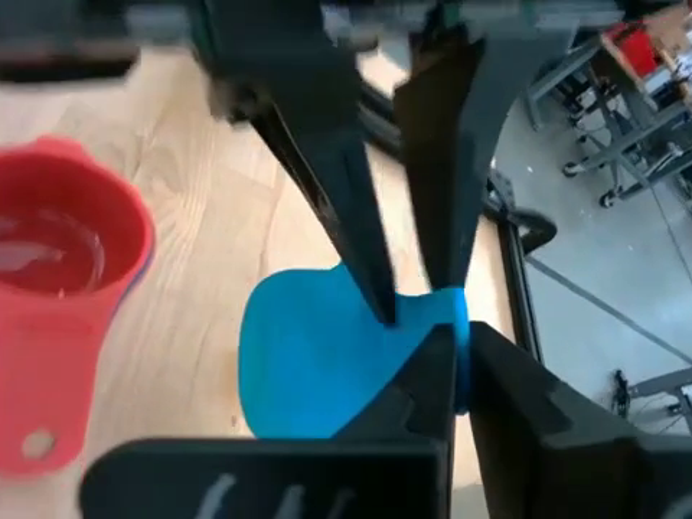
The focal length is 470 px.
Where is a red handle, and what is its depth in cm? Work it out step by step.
Position in the image: (46, 336)
Edges: (48, 471), (50, 302)
Apparent size = sqrt((50 - 48)^2 + (471 - 302)^2) = 169 px
Actual size: about 6.5 cm
Distance = focal length * actual size / apparent size = 470 * 6.5 / 169 = 18.1 cm
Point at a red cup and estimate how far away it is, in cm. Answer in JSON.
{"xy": [49, 225], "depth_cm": 23.2}
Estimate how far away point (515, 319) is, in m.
0.522
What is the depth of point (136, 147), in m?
0.305
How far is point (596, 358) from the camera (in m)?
2.443
